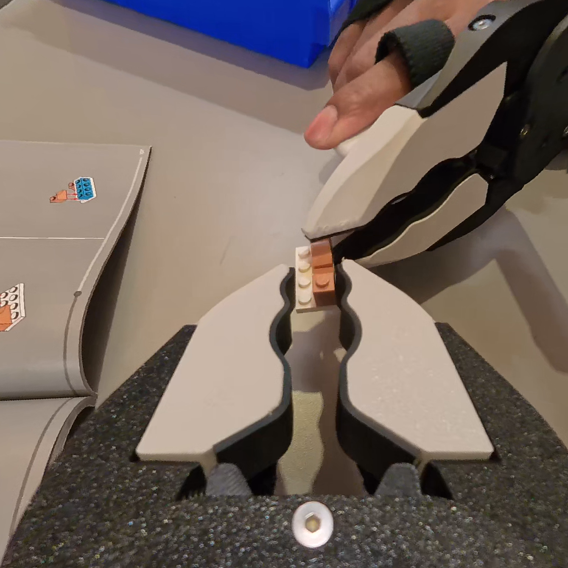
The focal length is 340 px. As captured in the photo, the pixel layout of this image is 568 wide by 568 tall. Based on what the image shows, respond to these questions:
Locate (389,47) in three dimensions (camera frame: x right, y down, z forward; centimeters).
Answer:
(4.1, -9.0, 12.9)

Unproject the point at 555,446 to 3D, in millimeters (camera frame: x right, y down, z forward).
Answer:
(51, 31, 58)

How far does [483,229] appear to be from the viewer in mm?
235

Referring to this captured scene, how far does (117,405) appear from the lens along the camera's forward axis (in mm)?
75

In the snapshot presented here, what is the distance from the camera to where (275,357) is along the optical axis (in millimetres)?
84

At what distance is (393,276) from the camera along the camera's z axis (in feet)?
0.708

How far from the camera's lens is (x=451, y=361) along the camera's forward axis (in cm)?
7.8

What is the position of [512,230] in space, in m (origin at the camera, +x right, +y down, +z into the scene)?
(0.168, -0.038, 0.234)

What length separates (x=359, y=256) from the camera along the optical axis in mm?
142

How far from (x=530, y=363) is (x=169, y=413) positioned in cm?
20.7

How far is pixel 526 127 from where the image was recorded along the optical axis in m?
0.139

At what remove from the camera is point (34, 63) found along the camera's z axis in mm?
306

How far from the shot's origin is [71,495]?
60 millimetres
